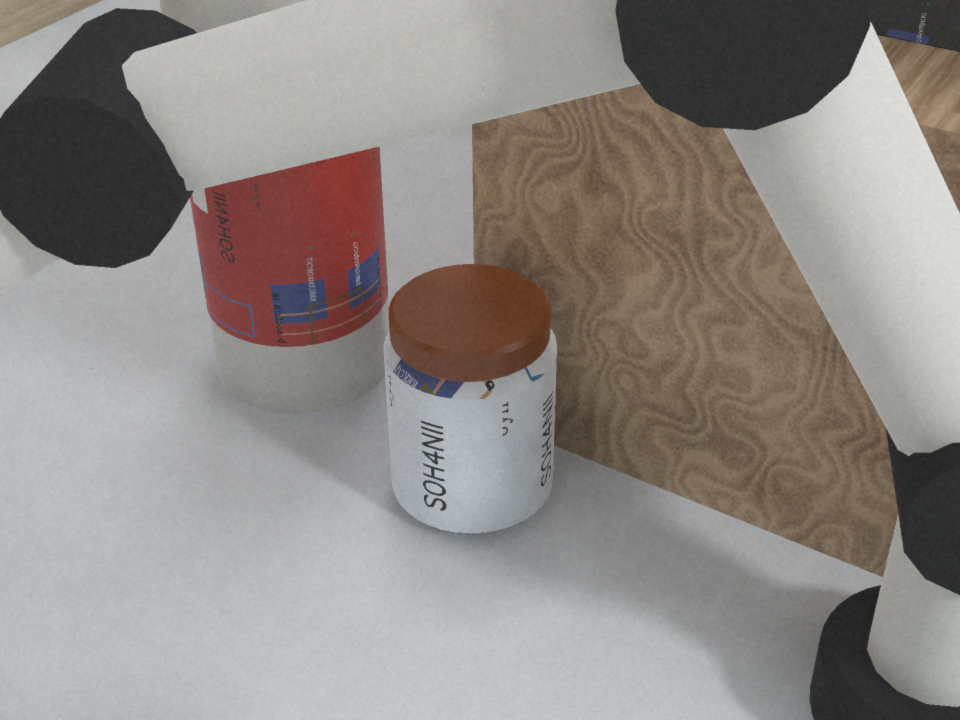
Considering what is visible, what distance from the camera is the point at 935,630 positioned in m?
0.46

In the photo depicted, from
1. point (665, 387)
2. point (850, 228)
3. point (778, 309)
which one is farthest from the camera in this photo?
point (665, 387)

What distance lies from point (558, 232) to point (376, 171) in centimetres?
9.8

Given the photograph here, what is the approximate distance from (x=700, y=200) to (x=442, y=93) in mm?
176

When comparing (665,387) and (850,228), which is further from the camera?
(665,387)

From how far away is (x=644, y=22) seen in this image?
0.33 meters

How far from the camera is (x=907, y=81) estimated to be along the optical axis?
0.49 m

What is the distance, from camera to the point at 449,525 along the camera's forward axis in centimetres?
58.7

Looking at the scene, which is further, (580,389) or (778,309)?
(580,389)

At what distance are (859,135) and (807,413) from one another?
21.2 centimetres

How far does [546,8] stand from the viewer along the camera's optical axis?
1.164 feet

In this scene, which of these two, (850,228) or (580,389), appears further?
(580,389)

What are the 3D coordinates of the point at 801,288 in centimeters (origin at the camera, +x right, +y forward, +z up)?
(12.1, 52.2, 2.7)

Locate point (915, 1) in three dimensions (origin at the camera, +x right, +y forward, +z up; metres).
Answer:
(0.159, 0.505, 0.131)

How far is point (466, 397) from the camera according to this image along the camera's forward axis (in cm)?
54.4

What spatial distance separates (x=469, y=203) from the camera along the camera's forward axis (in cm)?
81.8

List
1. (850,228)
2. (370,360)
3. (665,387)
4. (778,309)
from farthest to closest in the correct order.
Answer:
(370,360), (665,387), (778,309), (850,228)

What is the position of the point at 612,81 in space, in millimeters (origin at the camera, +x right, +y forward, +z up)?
(35, 367, 74)

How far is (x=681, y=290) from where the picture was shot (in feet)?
1.82

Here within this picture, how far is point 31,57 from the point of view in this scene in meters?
0.99

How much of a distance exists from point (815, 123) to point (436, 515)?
11.19 inches

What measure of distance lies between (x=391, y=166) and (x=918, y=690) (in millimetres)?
490

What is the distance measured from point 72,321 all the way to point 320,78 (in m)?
0.38
